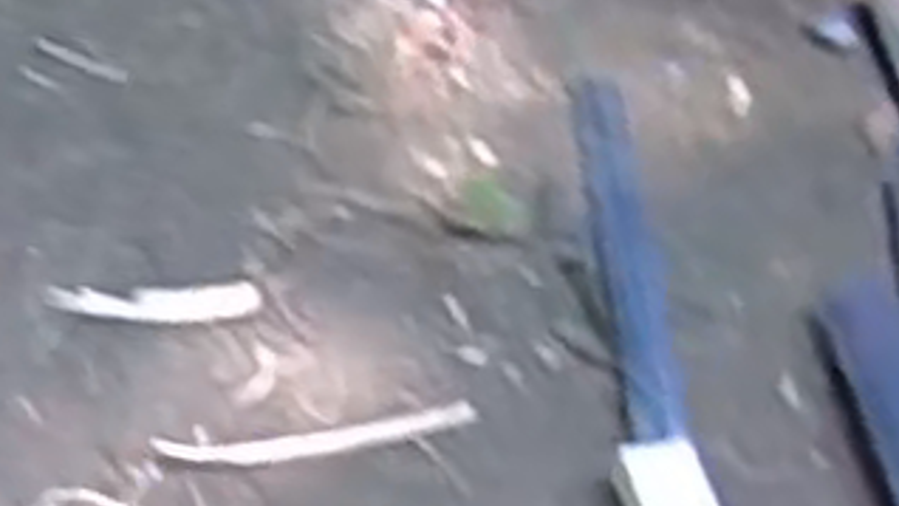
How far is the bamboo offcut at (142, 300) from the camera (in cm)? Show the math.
Edges: (48, 304), (264, 297)
Actual size ≈ 11.4 cm
Apparent size = √((264 − 48)² + (304 − 297)²) = 216 px
Focal length ≈ 2000 px
Depth = focal length × actual size ÷ apparent size = 2000 × 11.4 ÷ 216 = 105.6 cm
